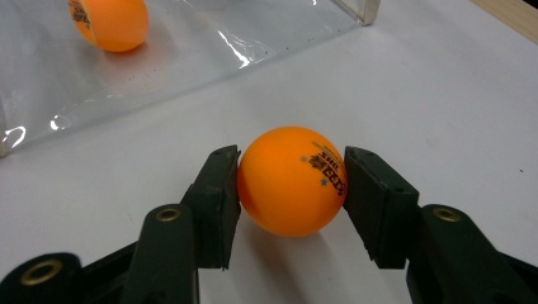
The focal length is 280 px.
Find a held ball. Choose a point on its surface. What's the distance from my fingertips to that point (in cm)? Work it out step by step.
Where the fingertips would meet: pixel (290, 172), depth ≈ 11.2 cm
Held ball: pixel (291, 181), depth ≈ 7.6 cm
Forward = object depth - fingertip depth = 7.6 - 11.2 = -3.6 cm
Right of the fingertips ≈ -0.3 cm
Down from the fingertips ≈ 0.0 cm
Distance = √(forward² + right² + down²) = √((-3.6)² + (-0.3)² + 0.0²) = 3.6 cm
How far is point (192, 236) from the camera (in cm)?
6.0
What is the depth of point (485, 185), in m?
0.142
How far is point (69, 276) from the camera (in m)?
0.053
